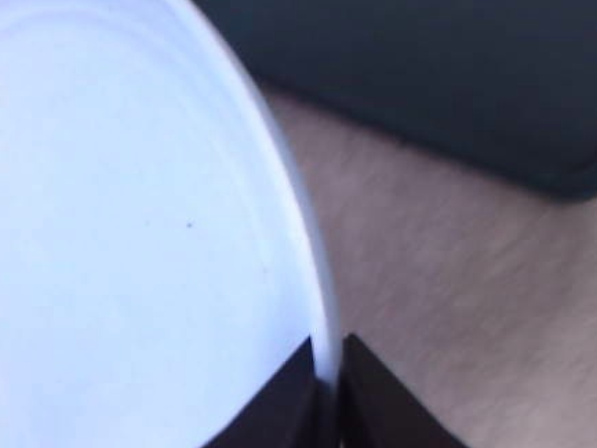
Is the large round light-blue plastic plate at (55,235) less than 10 cm from the camera? Reply YES or NO. NO
Q: distance between the large round light-blue plastic plate at (55,235) and the point at (88,350) in cm? Round it. 3 cm
What depth would a depth sensor at the camera report for the point at (137,385) in cm? Round it. 16 cm
Guess how far the point at (356,172) is from the lens. Report lengths in cm. Round it. 32 cm
Determine the distance from the point at (572,241) to the point at (512,401). Report lengths in cm. Round it. 8 cm
What's the z-distance of the point at (512,401) from the camera in cm? Round it. 28 cm
Estimate how far from the lens the point at (572,241) is. Report lengths in cm. Round it. 29 cm
